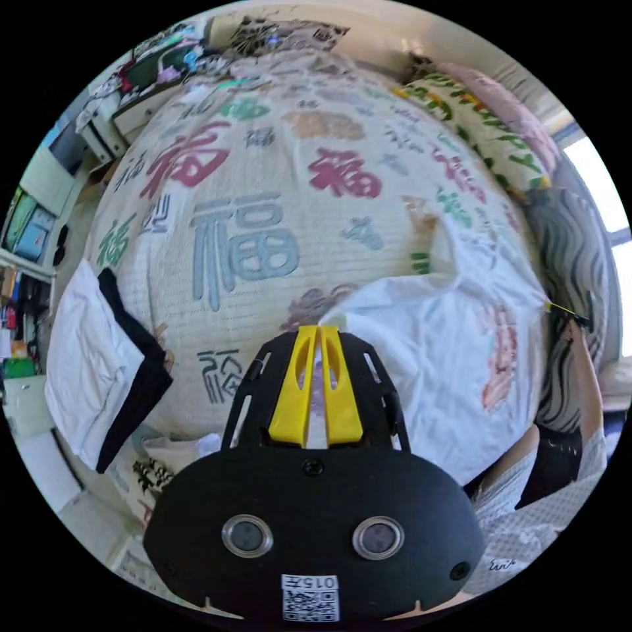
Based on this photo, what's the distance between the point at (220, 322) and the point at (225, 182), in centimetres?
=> Approximately 20 centimetres
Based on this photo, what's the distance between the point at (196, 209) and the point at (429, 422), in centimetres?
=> Approximately 44 centimetres
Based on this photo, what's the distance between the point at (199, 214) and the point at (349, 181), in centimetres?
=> Approximately 22 centimetres
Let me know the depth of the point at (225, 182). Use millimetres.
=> Approximately 195 millimetres
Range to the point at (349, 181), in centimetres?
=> Approximately 23 centimetres
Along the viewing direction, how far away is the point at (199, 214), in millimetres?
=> Approximately 184 millimetres
